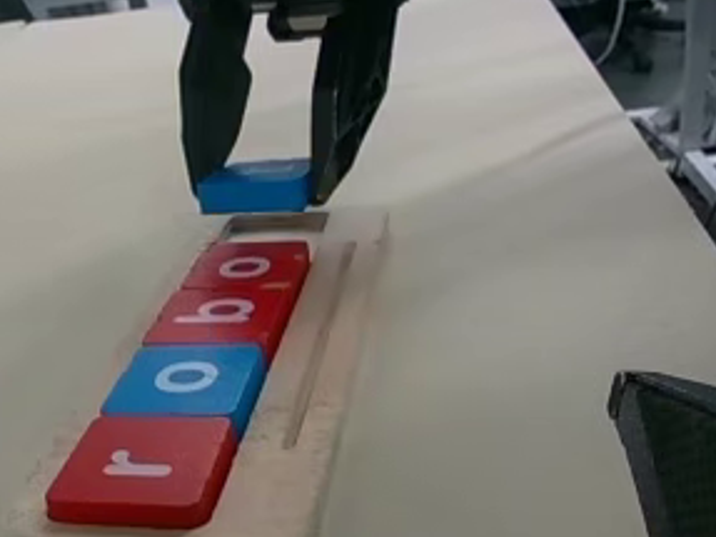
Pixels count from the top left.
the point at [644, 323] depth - 26.2 centimeters.
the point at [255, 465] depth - 19.1 centimeters.
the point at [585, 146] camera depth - 37.9 centimeters.
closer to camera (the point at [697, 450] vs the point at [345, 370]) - The point at [697, 450].
